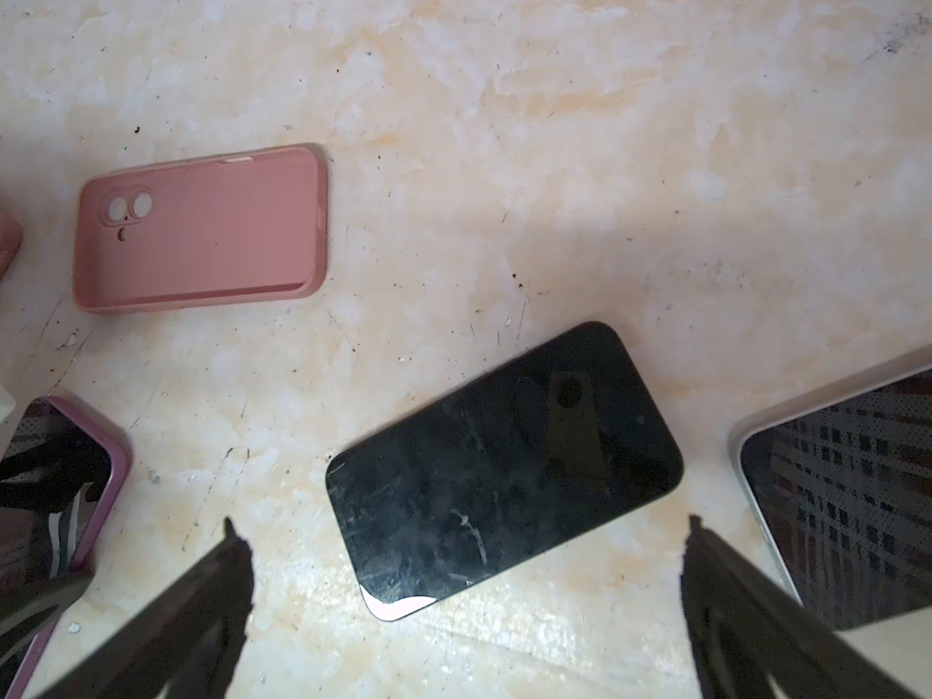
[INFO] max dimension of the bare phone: 0.147 m
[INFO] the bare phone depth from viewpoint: 0.188 m
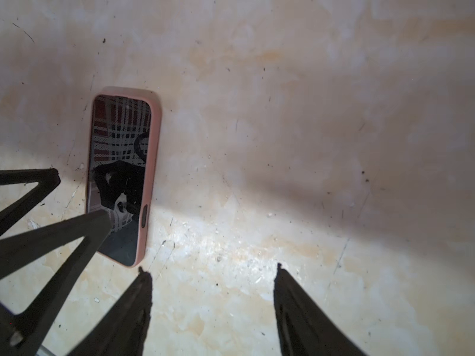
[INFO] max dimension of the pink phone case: 0.157 m
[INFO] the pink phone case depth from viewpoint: 0.179 m
